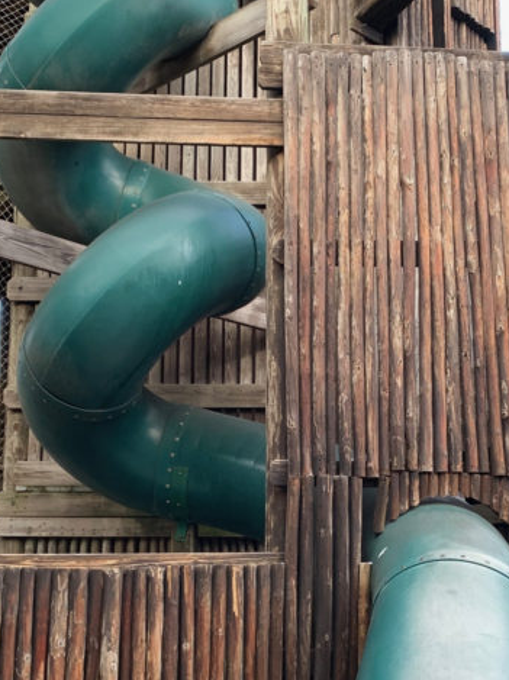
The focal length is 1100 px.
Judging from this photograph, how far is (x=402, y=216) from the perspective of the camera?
541 cm

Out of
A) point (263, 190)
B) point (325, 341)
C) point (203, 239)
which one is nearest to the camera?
point (325, 341)

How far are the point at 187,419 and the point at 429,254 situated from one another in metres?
2.32

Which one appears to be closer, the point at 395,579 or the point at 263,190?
the point at 395,579

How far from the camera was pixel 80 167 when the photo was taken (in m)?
7.18

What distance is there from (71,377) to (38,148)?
1563 mm

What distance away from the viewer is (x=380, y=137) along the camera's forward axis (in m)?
5.52

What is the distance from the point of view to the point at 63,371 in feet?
20.6

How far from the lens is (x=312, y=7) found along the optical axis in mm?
9198

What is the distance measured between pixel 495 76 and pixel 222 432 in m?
2.73

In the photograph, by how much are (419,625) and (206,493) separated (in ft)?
12.5

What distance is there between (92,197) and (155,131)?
6.82 ft

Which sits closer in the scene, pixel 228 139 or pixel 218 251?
pixel 228 139

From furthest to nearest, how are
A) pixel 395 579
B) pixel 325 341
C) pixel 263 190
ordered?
pixel 263 190, pixel 325 341, pixel 395 579

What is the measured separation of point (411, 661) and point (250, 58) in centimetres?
690

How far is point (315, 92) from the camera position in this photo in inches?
219

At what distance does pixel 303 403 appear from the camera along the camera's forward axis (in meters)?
5.07

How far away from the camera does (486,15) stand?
10.3 meters

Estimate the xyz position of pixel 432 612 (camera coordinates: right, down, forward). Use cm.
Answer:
(54, 82, 324)

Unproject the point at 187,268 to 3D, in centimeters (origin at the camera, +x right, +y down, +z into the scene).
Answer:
(-37, -39, 631)

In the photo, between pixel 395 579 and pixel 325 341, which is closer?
pixel 395 579

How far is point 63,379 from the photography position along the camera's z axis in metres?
6.32

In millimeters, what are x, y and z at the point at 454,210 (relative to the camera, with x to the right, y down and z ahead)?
(981, -626, 5418)
